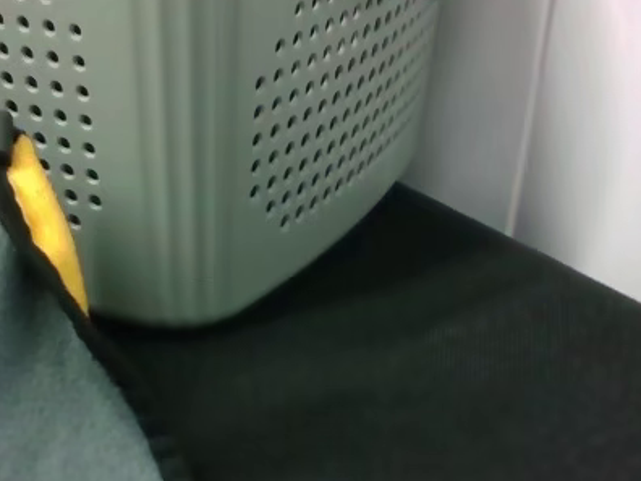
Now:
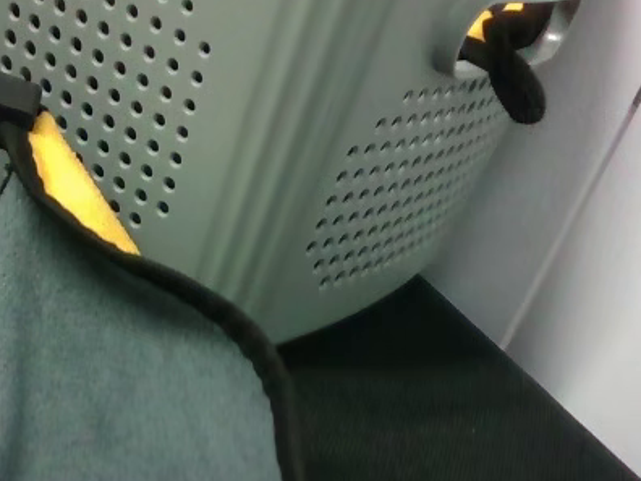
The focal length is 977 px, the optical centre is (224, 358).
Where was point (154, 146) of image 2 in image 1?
[65, 143]
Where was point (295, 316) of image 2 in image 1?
[266, 265]
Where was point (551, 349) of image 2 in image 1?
[556, 214]
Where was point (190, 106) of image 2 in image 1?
[83, 92]
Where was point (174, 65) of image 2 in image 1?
[53, 57]
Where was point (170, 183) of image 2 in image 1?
[93, 175]
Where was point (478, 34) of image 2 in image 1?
out of view
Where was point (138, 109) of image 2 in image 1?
[37, 112]
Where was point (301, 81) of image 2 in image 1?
[177, 32]
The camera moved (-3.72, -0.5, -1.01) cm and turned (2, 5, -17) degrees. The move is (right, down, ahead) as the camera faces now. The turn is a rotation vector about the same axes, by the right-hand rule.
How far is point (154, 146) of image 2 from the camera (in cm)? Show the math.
Same point in image 1: (65, 143)
Lens distortion: small
With the camera's turn undone = (65, 143) rotated by (-2, -5, 17) degrees = (45, 125)
Parallax in x = 45 - 154 = -109 px
Pixels from centre = 45 - 224 = -179 px
Depth = (focal length · move right - pixels from centre · move ahead) / parallax = (977 · (-3.72) - (-179) · (-1.01)) / (-109) = (-3634.44 - 180.79) / (-109) = -3815.23 / (-109) = 35.0 cm
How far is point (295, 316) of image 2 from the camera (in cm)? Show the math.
Same point in image 1: (266, 265)
Lens distortion: small
With the camera's turn undone = (266, 265) rotated by (-2, -5, 17) degrees = (202, 303)
Parallax in x = 202 - 295 = -93 px
Pixels from centre = 202 - 224 = -22 px
Depth = (focal length · move right - pixels from centre · move ahead) / parallax = (977 · (-3.72) - (-22) · (-1.01)) / (-93) = (-3634.44 - 22.22) / (-93) = -3656.66 / (-93) = 39.3 cm
